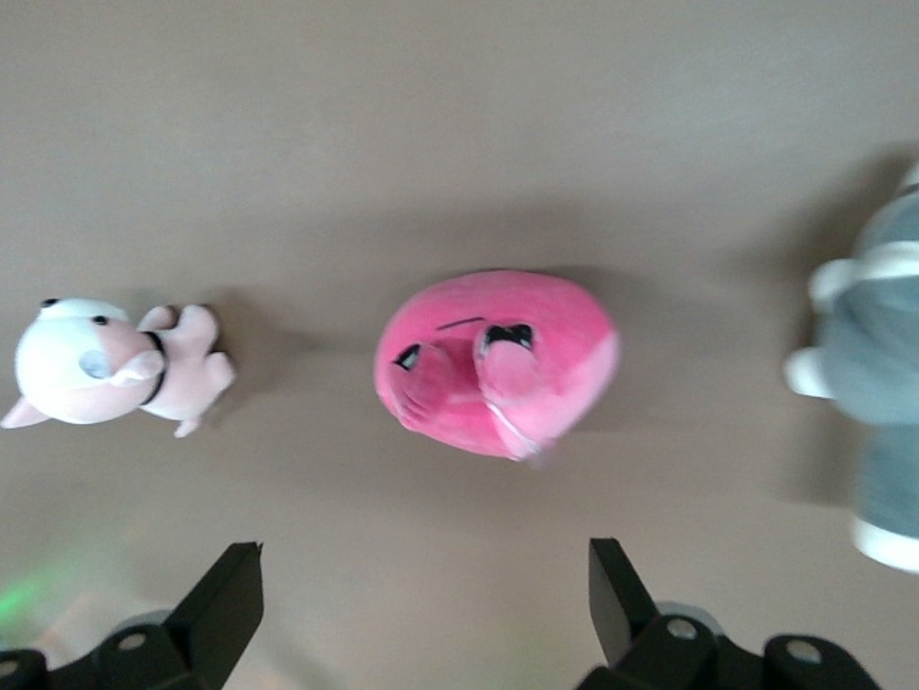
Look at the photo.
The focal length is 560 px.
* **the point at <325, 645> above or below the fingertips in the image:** below
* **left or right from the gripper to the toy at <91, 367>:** left
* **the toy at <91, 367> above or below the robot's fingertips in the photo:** above
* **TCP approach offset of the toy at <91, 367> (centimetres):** 30
